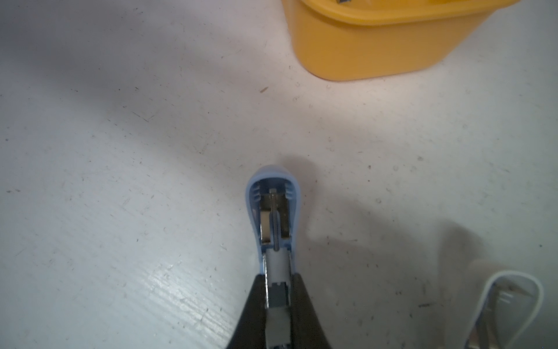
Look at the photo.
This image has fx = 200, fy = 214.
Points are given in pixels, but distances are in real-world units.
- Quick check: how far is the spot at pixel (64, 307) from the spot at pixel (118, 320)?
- approx 3.7 cm
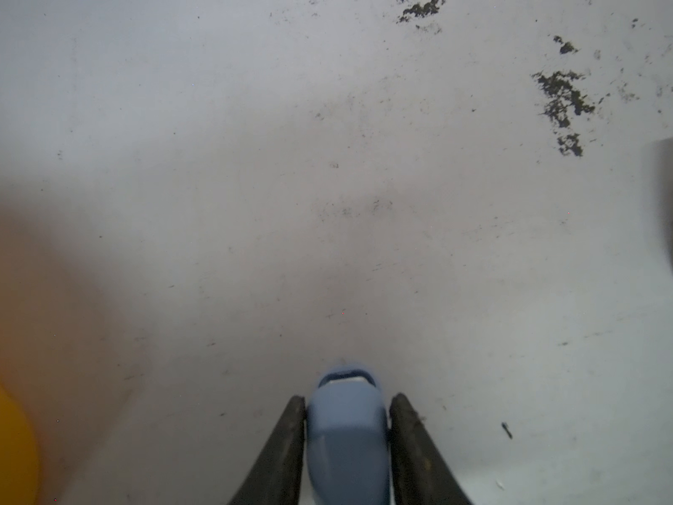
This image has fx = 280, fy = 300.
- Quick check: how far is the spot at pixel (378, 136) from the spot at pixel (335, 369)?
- approx 10.6 cm
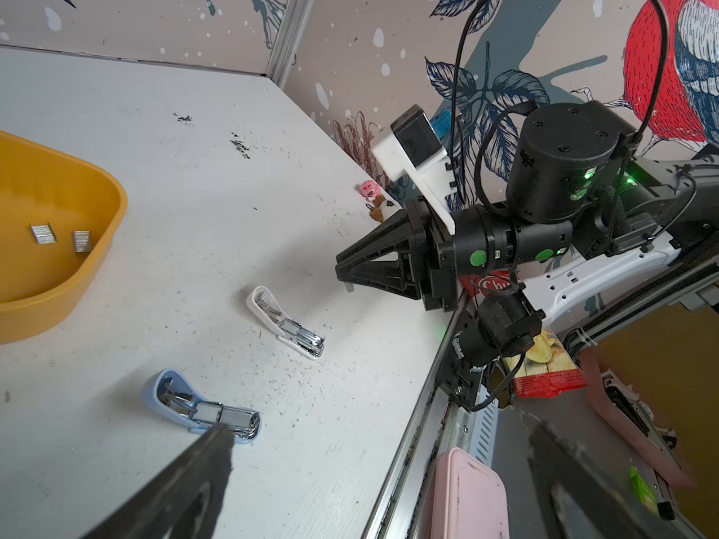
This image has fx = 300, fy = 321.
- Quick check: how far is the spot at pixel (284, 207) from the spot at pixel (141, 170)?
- approx 19.2 cm
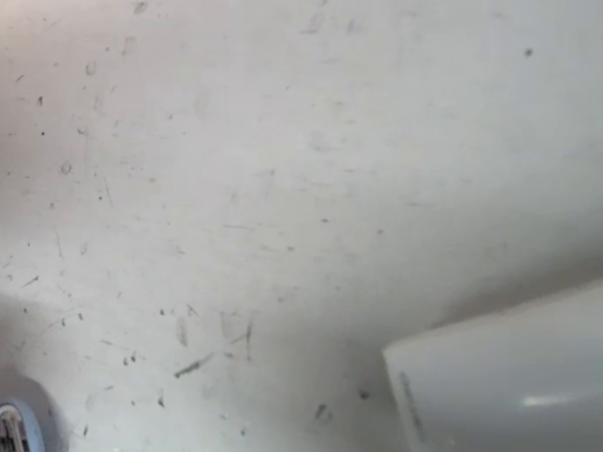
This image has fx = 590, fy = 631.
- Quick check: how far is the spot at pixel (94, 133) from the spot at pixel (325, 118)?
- approx 6.5 cm
